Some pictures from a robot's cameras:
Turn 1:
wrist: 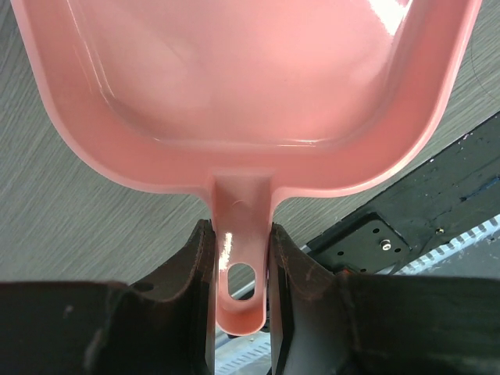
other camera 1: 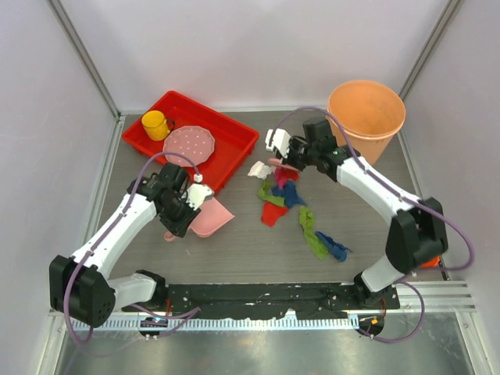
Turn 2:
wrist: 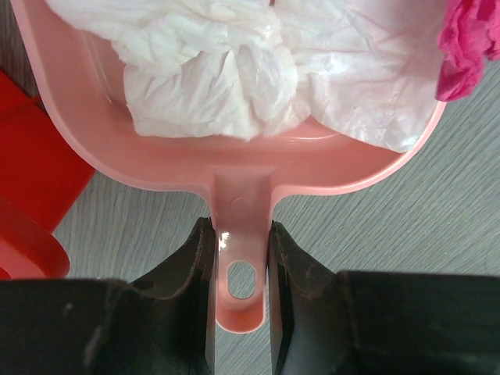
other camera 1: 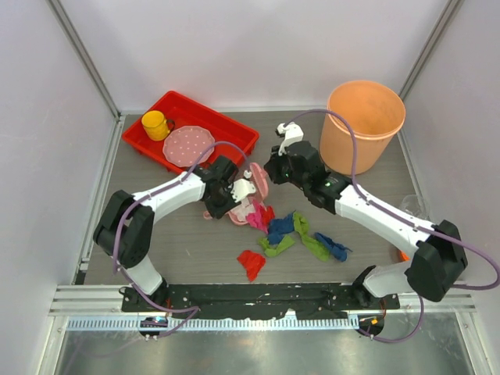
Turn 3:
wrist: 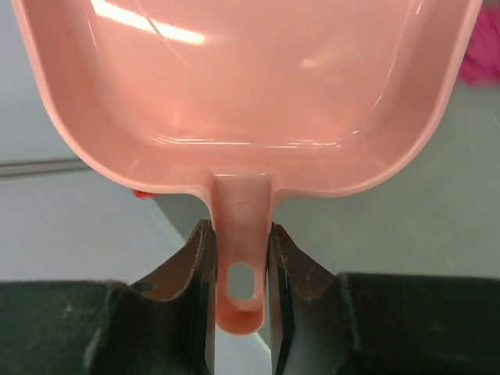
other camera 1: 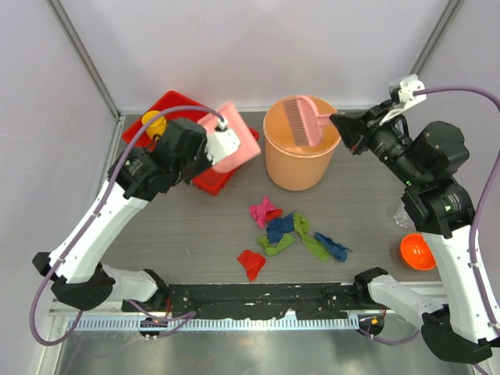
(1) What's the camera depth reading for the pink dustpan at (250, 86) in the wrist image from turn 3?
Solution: It's roughly 0.116 m from the lens.
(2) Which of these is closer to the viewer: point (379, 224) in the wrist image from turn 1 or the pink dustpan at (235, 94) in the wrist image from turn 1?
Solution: The pink dustpan at (235, 94) in the wrist image from turn 1, by the look of it.
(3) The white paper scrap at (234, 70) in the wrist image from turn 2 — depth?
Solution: Its depth is about 0.116 m.
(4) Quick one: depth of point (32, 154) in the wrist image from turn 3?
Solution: Approximately 0.649 m.
